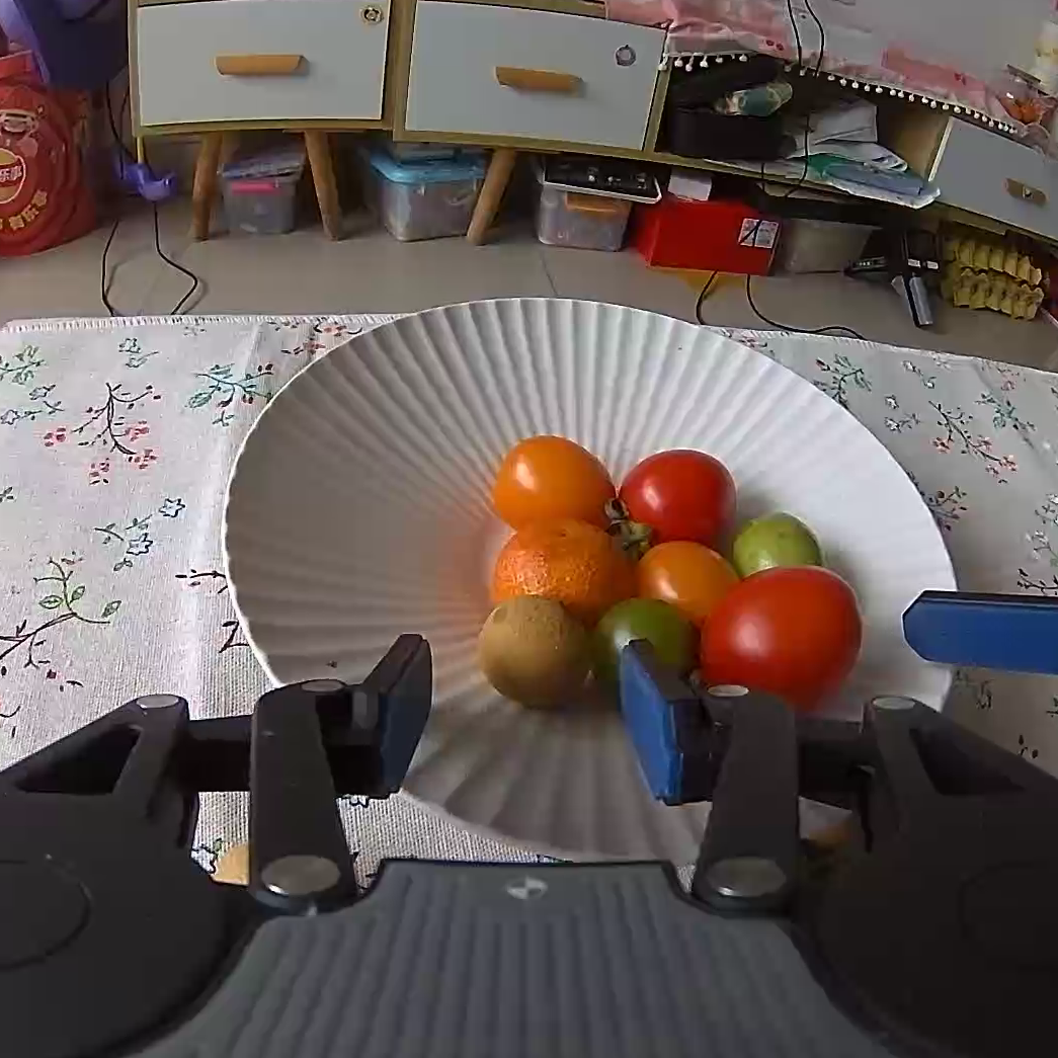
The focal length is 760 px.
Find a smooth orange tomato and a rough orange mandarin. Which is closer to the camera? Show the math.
Smooth orange tomato: pixel (549, 480), depth ≈ 22.1 cm
Rough orange mandarin: pixel (563, 566), depth ≈ 19.0 cm
Comparison: 19.0 < 22.1
Closer to the camera: rough orange mandarin
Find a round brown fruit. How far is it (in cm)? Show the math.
Pixel: (532, 652)
Edge pixels: (476, 653), (595, 653)
Apparent size = 595 − 476 = 119 px
Actual size ≈ 2.8 cm
Distance from the camera = focal length × actual size / apparent size = 760 × 2.8 / 119 = 17.9 cm
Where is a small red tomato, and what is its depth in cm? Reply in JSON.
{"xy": [678, 494], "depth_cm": 21.6}
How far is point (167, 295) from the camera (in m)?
0.944
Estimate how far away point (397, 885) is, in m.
0.057
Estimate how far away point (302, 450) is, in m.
0.213
